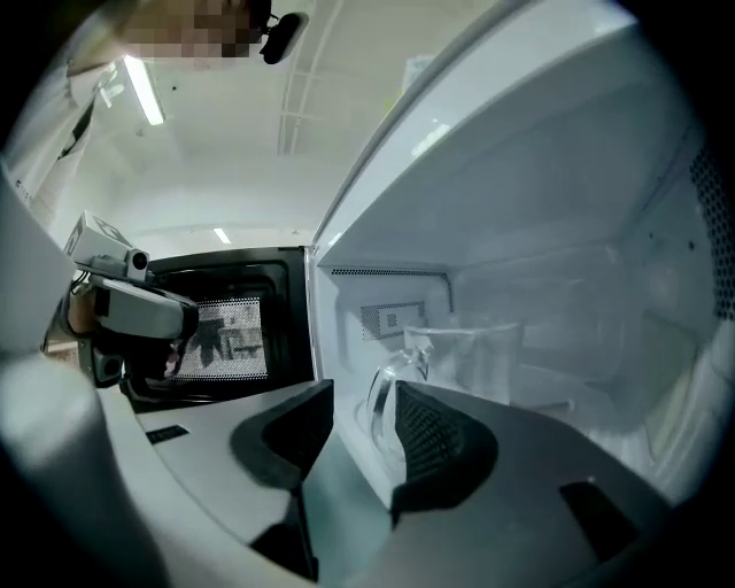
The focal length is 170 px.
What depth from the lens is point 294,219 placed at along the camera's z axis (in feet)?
7.72
